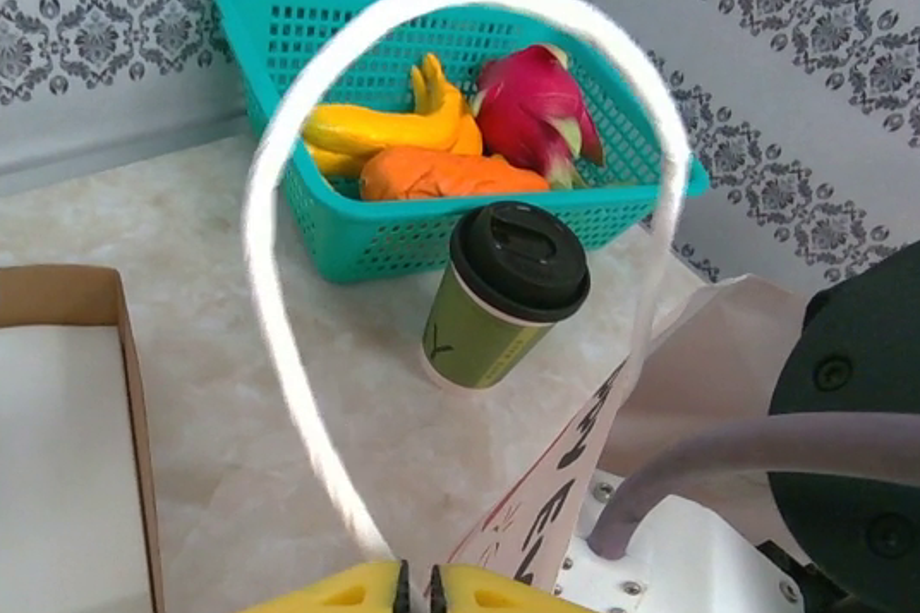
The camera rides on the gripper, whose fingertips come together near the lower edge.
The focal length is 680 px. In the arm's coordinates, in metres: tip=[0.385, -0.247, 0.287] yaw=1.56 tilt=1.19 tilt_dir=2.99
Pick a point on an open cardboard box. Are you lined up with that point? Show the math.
Open cardboard box: at (69, 296)
Going straight down, the gripper lands: below the image
Gap right in the image ≈ -0.130 m
Gap up in the image ≈ 0.232 m
Image right, in the arm's axes = (cos(yaw), sin(yaw)) = (cos(1.56), sin(1.56)) = (0.011, 1.000)
Image up, in the arm's axes = (-sin(yaw), cos(yaw)) = (-1.000, 0.011)
Move = gap right · image right + gap up · image up = -0.130 · (0.011, 1.000) + 0.232 · (-1.000, 0.011) = (-0.233, -0.127) m
Target = tip + move = (0.385, -0.247) + (-0.233, -0.127) = (0.152, -0.374) m
Length of the move = √((-0.233)² + (-0.127)²) = 0.265 m
Lined up (within 0.02 m)? 0.265 ≥ 0.02, so no
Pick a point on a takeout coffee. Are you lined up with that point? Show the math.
Takeout coffee: at (500, 299)
Going straight down, the gripper lands: below the image
Gap right in the image ≈ 0.099 m
Gap up in the image ≈ 0.234 m
Image right, in the arm's axes = (cos(yaw), sin(yaw)) = (cos(1.56), sin(1.56)) = (0.011, 1.000)
Image up, in the arm's axes = (-sin(yaw), cos(yaw)) = (-1.000, 0.011)
Move = gap right · image right + gap up · image up = 0.099 · (0.011, 1.000) + 0.234 · (-1.000, 0.011) = (-0.233, 0.102) m
Target = tip + move = (0.385, -0.247) + (-0.233, 0.102) = (0.152, -0.145) m
Length of the move = √((-0.233)² + 0.102²) = 0.254 m
Lined up (within 0.02 m)? 0.254 ≥ 0.02, so no
